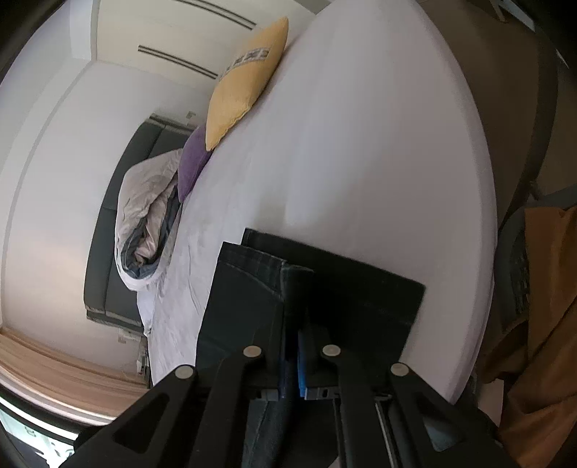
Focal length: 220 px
Give the depth of pixel (318,348) relative to the camera. (in inches)

3.0

What distance separates pixel (138,384) from the camera in inches?

53.9

From this vantage point, how far off is pixel (135,339) in inches?

63.9

Is the distance from the camera to pixel (306,339) greater than the distance to pixel (125,265)? True or false?

false

checking depth order, pixel (154,218) or pixel (125,261) nearer the camera?

pixel (125,261)

Quick check: how far is pixel (306,339) from pixel (138,384) in inches?

92.6

